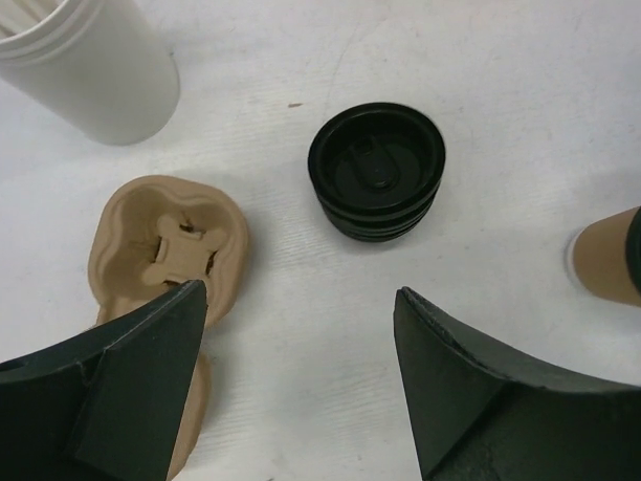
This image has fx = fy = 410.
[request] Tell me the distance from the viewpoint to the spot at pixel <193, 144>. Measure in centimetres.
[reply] The camera is 36.2 cm from the spot at pixel <193, 144>.
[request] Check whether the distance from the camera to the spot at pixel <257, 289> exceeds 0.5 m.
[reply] no
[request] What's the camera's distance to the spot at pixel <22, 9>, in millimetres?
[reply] 264 mm from the camera.
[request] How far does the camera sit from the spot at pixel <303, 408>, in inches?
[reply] Somewhere near 13.2 in.
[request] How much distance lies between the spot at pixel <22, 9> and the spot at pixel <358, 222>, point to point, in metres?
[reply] 0.260 m
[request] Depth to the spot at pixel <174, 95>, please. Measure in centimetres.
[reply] About 35.8 cm from the camera.
